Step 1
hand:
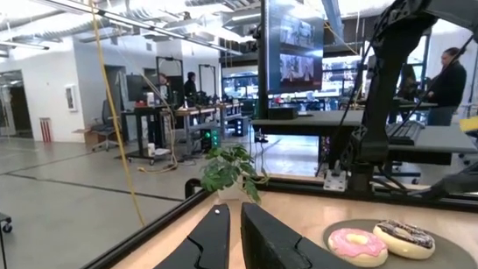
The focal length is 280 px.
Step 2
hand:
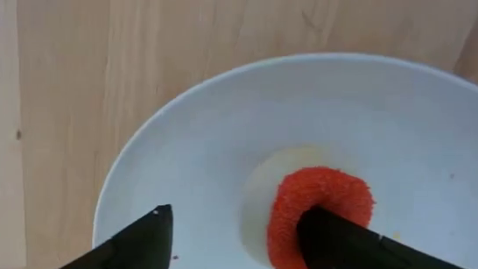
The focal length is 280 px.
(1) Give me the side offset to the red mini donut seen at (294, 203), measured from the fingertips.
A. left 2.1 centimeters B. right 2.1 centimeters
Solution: B
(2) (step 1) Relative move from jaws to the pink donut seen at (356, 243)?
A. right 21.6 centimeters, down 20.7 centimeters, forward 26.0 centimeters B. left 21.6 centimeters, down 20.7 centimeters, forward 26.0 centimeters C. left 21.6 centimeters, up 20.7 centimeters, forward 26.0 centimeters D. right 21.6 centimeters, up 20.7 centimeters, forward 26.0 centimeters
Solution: A
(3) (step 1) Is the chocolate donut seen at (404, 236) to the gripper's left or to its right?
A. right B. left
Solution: A
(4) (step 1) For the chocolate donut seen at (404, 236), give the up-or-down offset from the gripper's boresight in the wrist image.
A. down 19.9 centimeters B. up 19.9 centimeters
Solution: A
